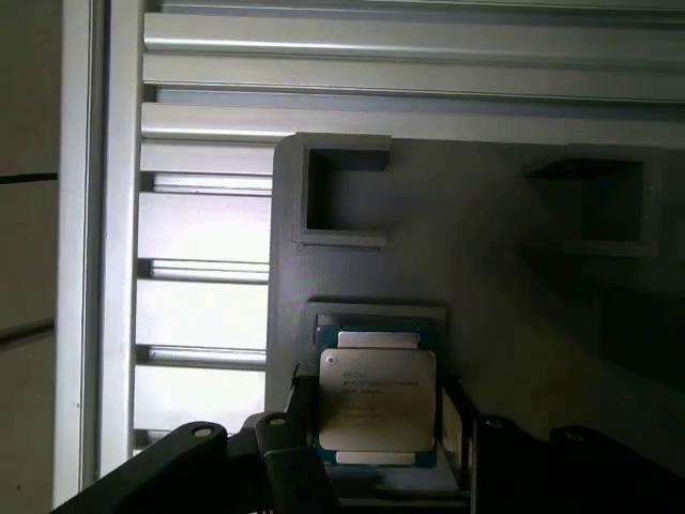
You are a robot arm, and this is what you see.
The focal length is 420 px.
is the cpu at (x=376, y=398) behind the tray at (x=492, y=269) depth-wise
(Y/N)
N

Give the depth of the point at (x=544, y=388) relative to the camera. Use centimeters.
18.5 centimeters

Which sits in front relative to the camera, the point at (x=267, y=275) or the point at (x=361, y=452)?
the point at (x=361, y=452)

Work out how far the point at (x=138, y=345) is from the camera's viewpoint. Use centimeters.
19.4 centimeters

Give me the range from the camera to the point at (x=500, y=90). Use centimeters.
18.6 centimeters

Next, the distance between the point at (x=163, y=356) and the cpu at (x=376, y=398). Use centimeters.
10.4 centimeters

